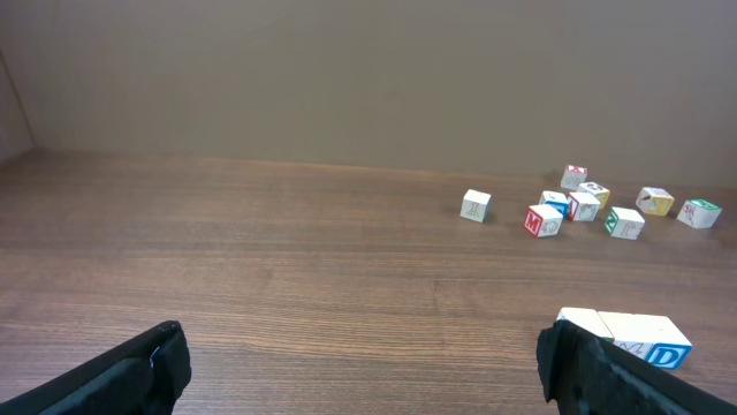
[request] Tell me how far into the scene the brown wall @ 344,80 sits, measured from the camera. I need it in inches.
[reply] 22.4
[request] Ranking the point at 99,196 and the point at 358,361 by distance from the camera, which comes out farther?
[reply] point at 99,196
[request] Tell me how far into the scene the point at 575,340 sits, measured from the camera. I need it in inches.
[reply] 3.4
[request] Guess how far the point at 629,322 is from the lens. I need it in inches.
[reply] 12.1
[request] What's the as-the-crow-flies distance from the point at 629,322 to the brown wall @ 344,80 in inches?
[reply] 18.3
